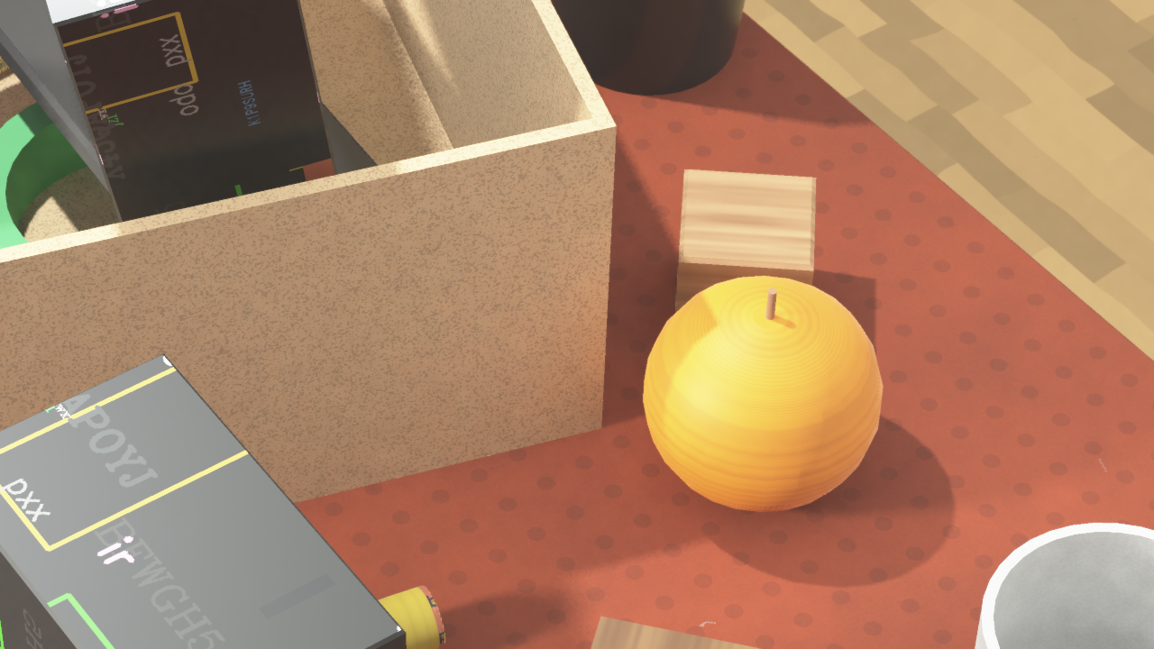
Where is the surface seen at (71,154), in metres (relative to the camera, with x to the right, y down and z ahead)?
(-0.156, -0.052, 1.124)

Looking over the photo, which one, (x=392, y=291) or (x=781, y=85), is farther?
(x=781, y=85)

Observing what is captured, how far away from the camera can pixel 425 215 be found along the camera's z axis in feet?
3.206

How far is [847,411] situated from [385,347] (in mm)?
129

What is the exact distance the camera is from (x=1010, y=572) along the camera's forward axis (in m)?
0.921

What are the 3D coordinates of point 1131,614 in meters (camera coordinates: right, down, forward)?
(0.144, 0.075, 0.950)

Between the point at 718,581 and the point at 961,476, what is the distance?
0.271 ft

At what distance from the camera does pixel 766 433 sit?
1.001 m

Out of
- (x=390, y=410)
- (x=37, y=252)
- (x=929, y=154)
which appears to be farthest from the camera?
(x=929, y=154)

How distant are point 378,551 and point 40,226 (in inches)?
6.48

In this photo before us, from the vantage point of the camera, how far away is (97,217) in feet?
3.659

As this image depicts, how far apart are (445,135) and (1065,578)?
0.957 feet

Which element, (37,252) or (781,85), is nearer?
(37,252)

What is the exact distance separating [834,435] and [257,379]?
16.0 cm

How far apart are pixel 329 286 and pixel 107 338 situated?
6.1 centimetres

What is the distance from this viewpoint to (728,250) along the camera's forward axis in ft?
3.483

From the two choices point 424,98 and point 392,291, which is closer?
point 392,291

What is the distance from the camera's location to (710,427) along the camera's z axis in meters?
1.005

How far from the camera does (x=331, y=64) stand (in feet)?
3.828

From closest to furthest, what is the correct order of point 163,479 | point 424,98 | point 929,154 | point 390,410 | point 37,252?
point 163,479, point 37,252, point 390,410, point 424,98, point 929,154

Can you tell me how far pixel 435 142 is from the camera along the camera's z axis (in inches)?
44.99

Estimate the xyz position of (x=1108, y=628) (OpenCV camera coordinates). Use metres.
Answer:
(0.139, 0.080, 0.957)

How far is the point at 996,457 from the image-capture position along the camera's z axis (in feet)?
3.481
